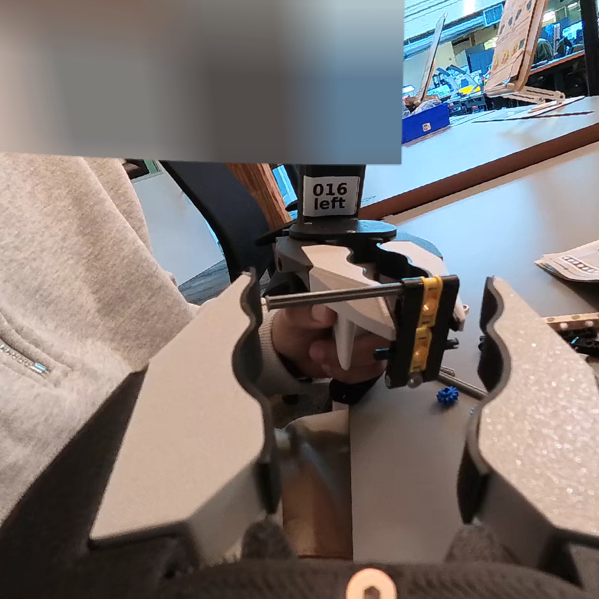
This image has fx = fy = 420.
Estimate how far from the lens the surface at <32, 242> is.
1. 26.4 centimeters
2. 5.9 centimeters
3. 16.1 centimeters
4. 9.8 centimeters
1. 26.4 centimeters

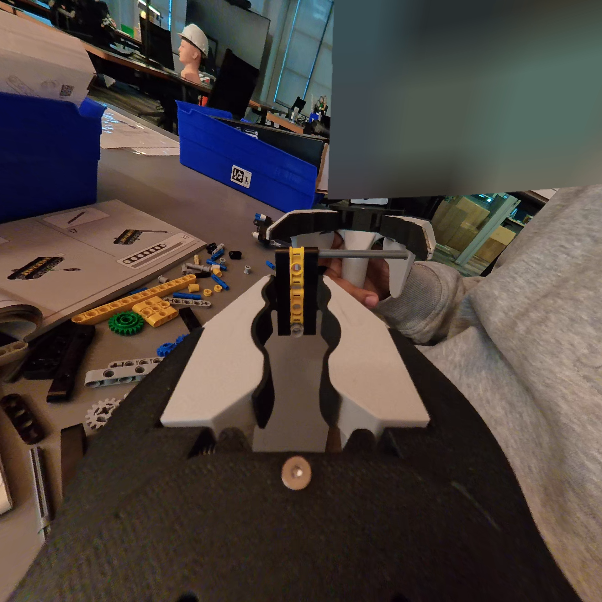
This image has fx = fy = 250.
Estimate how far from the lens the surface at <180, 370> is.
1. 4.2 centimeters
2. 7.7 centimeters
2. 7.7 centimeters

